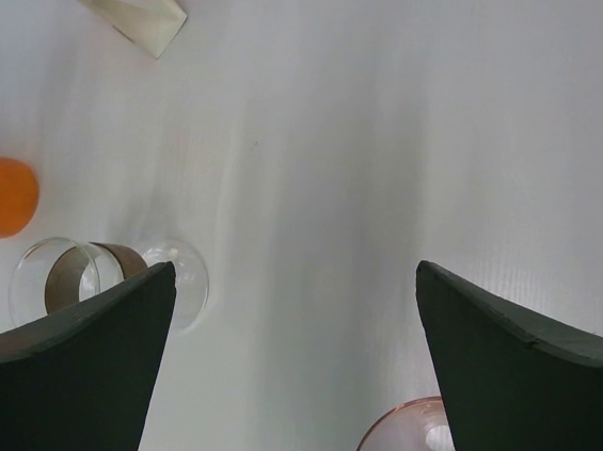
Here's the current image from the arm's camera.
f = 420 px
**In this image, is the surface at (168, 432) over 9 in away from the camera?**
Yes.

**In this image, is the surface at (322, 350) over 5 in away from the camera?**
Yes.

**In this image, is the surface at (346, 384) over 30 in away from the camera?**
No.

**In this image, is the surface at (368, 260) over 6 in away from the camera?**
Yes.

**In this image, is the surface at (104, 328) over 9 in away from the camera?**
No.

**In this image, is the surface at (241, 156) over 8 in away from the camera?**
Yes.

